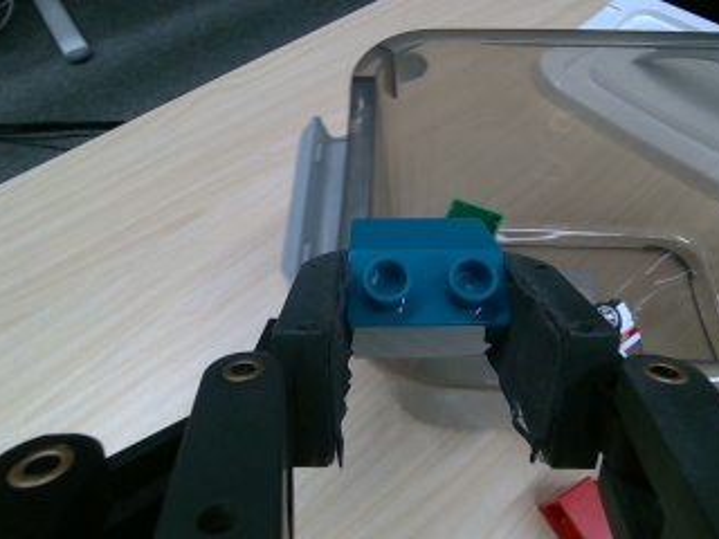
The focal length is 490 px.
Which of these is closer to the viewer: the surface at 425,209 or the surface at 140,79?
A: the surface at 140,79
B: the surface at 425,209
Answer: B
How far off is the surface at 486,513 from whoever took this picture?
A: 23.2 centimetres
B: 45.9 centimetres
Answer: A
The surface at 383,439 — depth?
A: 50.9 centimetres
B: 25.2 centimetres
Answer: B
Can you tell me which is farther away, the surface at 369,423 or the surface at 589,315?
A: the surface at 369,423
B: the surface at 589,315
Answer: A
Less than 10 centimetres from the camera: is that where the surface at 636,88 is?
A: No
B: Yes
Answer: A
